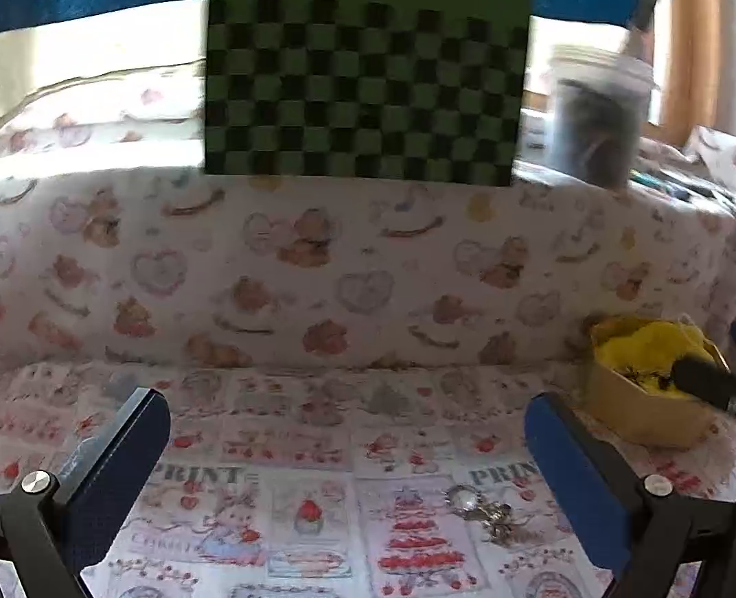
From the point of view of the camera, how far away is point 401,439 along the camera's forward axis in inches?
9.46

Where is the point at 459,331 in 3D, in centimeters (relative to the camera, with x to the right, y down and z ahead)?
(6.6, 2.3, 29.7)

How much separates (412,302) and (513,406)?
0.331 ft

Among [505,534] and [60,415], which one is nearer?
[505,534]

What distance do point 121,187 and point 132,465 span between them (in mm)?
195

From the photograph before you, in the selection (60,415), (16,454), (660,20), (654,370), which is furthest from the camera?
(660,20)

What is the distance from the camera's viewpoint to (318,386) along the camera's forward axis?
273 millimetres

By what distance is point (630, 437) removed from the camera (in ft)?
0.767

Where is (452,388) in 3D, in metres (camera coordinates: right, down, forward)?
(0.059, 0.063, 0.285)

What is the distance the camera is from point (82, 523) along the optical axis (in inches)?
2.29

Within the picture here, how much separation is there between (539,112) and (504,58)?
0.644 ft

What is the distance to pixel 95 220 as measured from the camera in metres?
0.220

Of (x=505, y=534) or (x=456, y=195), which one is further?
(x=456, y=195)

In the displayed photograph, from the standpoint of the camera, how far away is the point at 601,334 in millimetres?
304

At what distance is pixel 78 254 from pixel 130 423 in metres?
0.205

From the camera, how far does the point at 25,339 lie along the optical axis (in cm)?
24.4

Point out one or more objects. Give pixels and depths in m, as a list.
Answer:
- white-rimmed dark cup [596,114]: 0.258 m
- green checkered box [368,66]: 0.184 m

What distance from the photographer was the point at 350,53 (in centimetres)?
18.0
